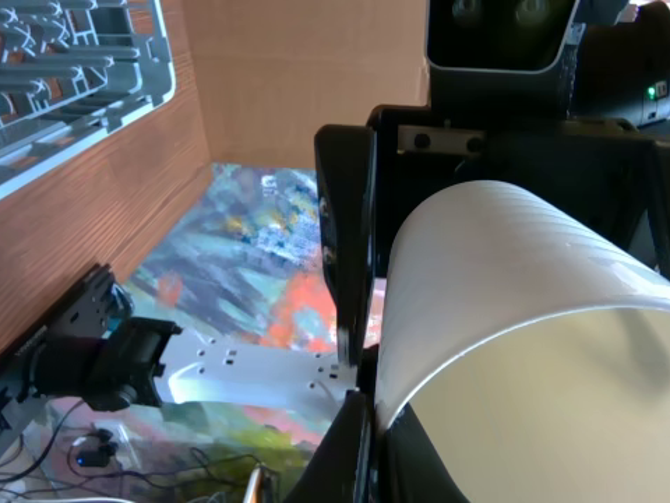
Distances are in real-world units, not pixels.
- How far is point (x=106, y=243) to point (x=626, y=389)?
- About 65.4 centimeters.
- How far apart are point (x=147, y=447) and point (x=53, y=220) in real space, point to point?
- About 120.4 centimeters.
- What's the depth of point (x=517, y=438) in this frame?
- About 12.1 centimeters.
